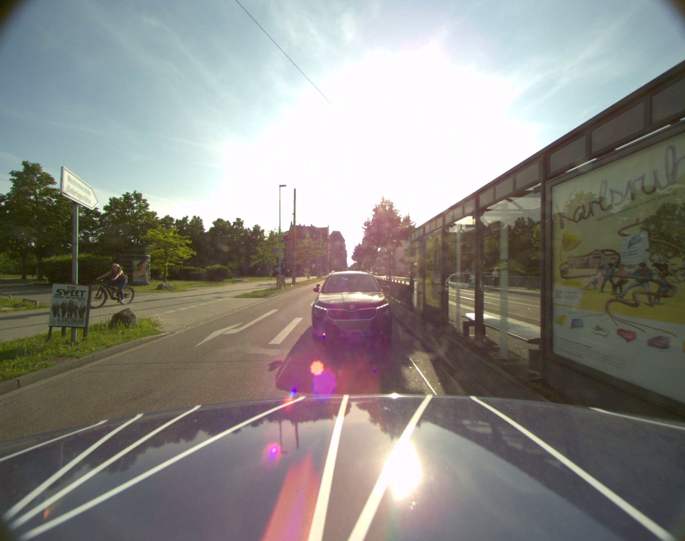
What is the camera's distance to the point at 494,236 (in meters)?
6.37

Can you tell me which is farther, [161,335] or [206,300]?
[206,300]

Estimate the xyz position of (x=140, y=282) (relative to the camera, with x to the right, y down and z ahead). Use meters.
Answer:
(-16.34, 0.98, 20.15)

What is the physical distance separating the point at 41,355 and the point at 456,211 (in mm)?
8222

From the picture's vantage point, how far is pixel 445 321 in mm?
5236

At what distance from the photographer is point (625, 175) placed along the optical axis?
176 centimetres

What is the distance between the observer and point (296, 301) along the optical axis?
1369cm

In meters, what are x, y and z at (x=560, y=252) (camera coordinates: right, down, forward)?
(2.11, -0.18, 2.36)

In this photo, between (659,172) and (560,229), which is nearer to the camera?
(659,172)

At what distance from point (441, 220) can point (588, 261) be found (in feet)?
10.7

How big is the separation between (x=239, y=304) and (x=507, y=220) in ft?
38.9

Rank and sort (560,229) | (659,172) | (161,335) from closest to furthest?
(659,172) → (560,229) → (161,335)

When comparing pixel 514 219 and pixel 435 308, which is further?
pixel 435 308

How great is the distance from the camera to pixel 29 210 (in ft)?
94.3

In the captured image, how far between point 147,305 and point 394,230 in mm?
13257

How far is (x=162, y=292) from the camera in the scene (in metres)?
16.8

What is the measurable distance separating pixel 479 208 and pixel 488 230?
325cm

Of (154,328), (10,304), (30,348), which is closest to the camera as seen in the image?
(30,348)

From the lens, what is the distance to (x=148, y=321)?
7986 millimetres

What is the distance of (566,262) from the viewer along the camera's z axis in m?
2.27

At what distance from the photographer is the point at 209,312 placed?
996 centimetres

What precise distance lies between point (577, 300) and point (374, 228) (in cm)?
1316

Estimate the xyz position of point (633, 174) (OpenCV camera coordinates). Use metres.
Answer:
(2.07, -0.68, 1.73)
